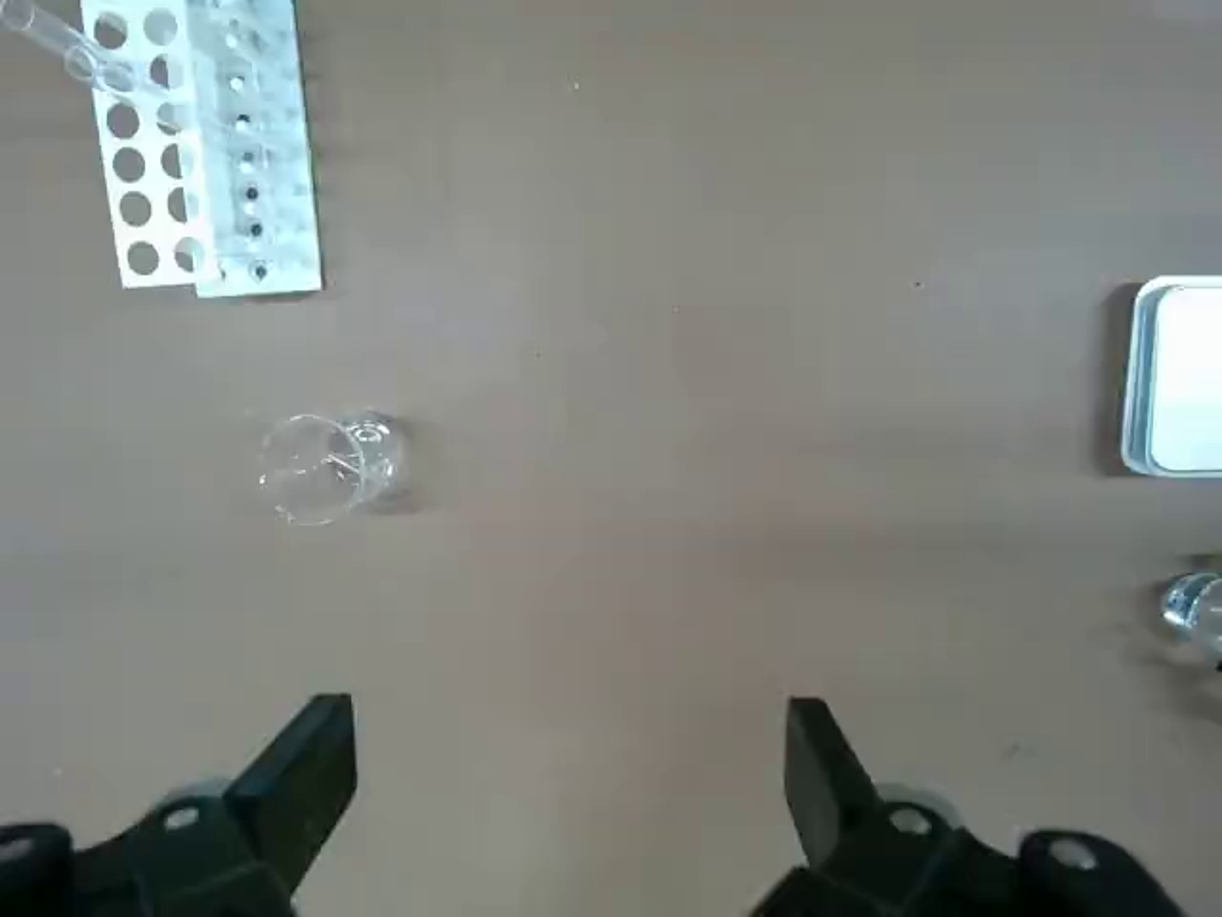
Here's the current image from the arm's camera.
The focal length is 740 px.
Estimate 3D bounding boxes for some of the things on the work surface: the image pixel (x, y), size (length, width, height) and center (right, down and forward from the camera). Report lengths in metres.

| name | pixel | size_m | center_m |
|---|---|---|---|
| clear glass cup | [314, 469] | [0.129, 0.089, 0.015] | [-0.232, 0.007, 0.611] |

